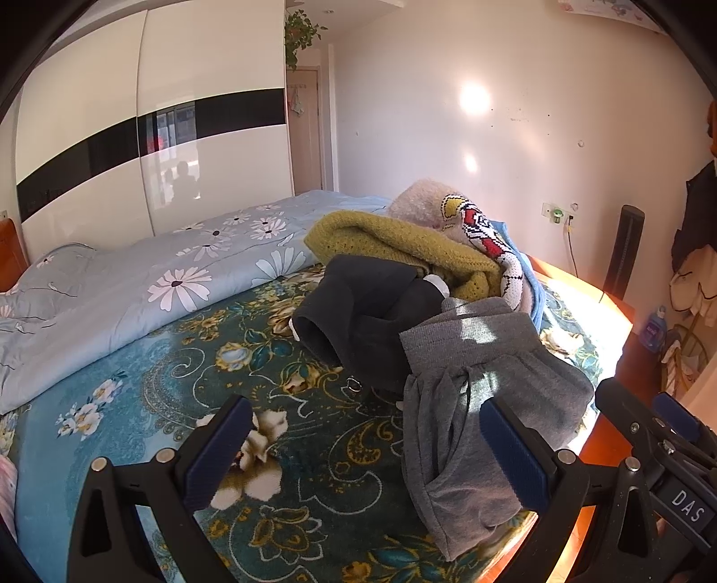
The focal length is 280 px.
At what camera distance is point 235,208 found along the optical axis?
1.629 metres

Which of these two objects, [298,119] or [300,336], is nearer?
[300,336]

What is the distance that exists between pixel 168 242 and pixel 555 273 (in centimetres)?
149.9

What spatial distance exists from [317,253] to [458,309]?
8.22 inches

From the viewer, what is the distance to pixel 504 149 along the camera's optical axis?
143.6 centimetres

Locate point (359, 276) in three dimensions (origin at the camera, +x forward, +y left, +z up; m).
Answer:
(0.285, 0.004, 0.041)

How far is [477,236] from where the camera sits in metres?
0.318

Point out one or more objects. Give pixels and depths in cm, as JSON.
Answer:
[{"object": "bed", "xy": [135, 404], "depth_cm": 34.6}]

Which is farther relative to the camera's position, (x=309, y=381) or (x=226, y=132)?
(x=226, y=132)

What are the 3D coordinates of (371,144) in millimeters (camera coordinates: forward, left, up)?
(2521, -81, 1825)

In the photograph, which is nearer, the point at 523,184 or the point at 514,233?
the point at 523,184

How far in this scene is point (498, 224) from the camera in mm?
338

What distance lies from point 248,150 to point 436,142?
1463 mm

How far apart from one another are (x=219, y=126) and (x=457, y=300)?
1892 mm

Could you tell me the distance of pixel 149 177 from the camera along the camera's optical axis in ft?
3.823

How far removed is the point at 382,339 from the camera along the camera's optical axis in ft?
0.873

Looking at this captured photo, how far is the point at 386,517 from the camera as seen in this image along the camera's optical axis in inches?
9.07

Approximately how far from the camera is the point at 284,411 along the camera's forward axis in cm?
35.3
